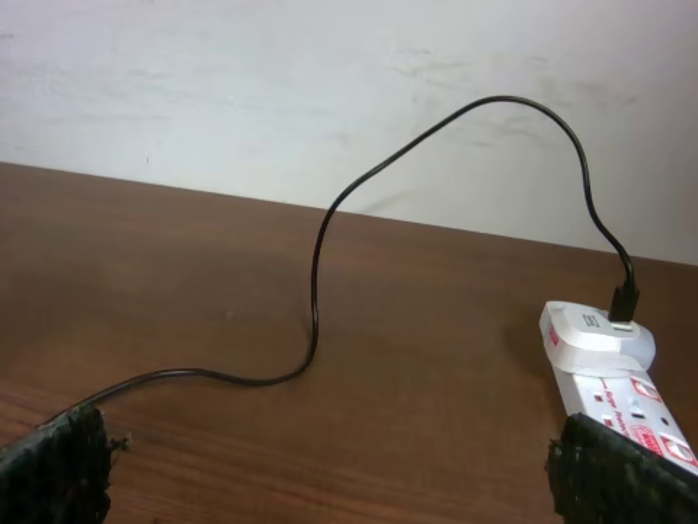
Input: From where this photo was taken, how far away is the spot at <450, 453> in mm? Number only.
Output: 307
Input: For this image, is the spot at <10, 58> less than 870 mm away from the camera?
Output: Yes.
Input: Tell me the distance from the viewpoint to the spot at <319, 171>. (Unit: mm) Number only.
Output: 611
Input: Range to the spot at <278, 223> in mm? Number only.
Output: 583
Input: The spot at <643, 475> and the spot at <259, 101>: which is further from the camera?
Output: spot at <259, 101>
